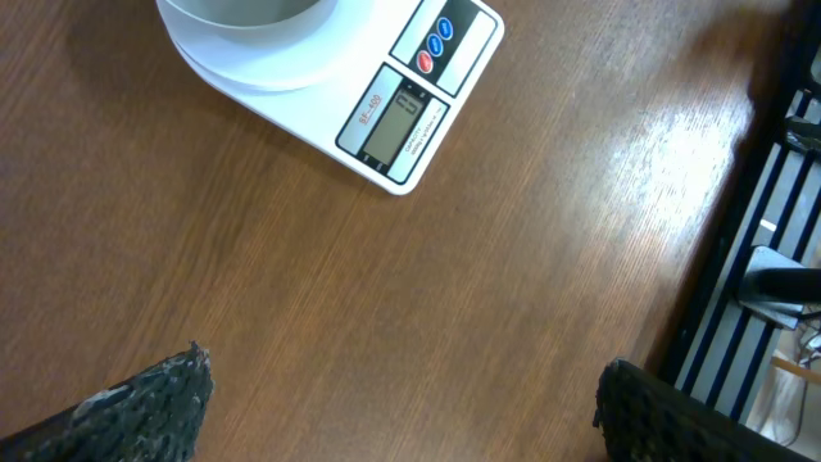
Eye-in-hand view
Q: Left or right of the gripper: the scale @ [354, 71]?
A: Left
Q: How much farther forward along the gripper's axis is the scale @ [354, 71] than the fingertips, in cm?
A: 23 centimeters
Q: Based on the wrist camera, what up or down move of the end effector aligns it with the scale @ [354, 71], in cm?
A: Up: 5 centimeters
